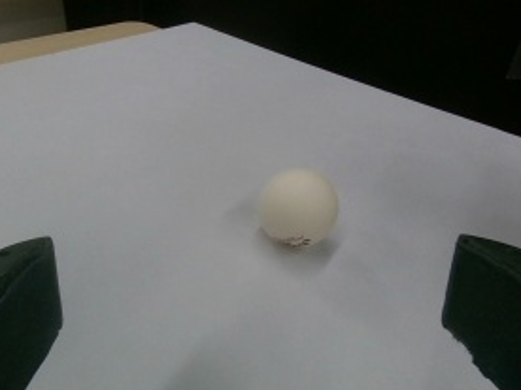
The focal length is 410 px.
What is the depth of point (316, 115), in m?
0.345
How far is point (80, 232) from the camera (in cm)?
20.7
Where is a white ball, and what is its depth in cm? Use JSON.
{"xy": [299, 196], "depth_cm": 19.3}
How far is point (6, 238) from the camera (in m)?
0.199
